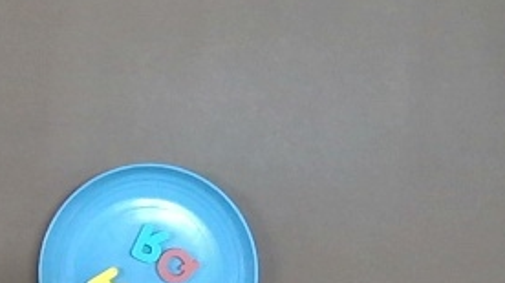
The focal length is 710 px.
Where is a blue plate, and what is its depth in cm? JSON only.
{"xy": [149, 256], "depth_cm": 65.0}
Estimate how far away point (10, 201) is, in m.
0.658
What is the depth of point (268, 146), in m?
0.662
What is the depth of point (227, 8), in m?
0.663
